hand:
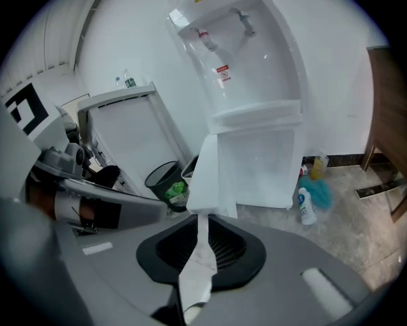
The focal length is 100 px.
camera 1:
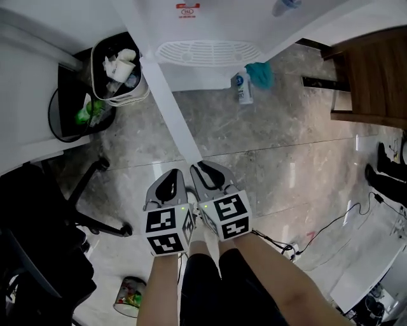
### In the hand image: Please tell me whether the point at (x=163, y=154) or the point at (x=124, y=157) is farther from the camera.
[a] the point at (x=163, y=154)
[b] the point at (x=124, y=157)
[a] the point at (x=163, y=154)

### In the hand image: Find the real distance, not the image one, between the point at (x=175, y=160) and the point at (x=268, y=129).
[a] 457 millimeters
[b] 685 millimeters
[b] 685 millimeters

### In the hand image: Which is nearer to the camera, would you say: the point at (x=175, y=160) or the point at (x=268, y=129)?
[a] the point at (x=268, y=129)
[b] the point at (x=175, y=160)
[a] the point at (x=268, y=129)

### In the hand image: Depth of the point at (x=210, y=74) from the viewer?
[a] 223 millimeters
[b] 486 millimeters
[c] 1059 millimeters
[a] 223 millimeters

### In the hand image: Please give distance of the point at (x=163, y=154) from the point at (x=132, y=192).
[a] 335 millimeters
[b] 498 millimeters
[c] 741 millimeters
[a] 335 millimeters

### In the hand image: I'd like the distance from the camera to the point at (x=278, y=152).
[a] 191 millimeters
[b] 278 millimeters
[b] 278 millimeters

